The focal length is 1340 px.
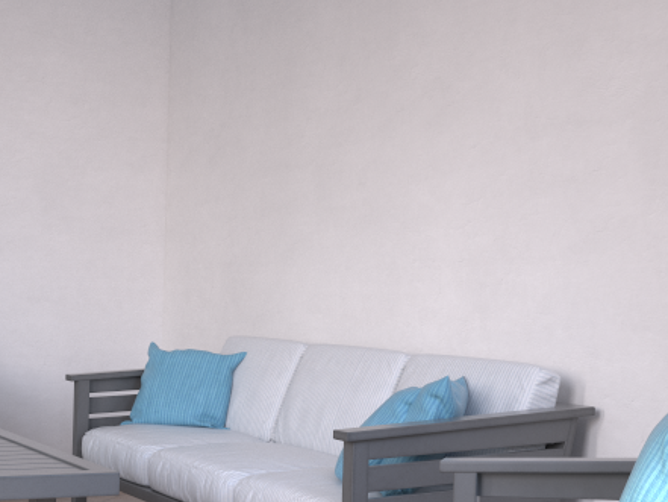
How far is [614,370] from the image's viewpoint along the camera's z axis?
3.84 meters

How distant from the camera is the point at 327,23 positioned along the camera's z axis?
5.29 meters

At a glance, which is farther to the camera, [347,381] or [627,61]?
[347,381]

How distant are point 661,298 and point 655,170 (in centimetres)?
34

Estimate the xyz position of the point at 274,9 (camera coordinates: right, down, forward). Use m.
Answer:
(-0.25, -1.01, 5.67)

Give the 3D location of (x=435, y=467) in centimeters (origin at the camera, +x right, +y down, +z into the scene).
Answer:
(27, 57, 359)

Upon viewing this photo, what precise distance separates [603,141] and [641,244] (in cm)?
34

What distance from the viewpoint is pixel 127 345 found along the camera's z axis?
6477mm

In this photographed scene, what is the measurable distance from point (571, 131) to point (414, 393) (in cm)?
93

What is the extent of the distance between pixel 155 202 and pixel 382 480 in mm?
3322

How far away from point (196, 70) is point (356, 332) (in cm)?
190

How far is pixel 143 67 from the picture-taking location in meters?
6.54

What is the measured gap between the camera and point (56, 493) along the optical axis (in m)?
3.31

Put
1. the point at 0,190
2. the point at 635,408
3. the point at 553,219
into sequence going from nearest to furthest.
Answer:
the point at 635,408 → the point at 553,219 → the point at 0,190

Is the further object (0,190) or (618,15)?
(0,190)

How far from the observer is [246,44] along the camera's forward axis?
5.89 metres

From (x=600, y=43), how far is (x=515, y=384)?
100 centimetres

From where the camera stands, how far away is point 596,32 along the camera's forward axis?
3.97m

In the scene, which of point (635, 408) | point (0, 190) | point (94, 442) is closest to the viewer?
point (635, 408)

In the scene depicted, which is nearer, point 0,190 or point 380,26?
point 380,26

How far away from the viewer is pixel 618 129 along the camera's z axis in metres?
3.87

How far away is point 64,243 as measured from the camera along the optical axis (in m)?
6.32

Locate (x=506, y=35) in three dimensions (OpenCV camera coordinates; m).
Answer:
(0.54, -0.67, 4.33)
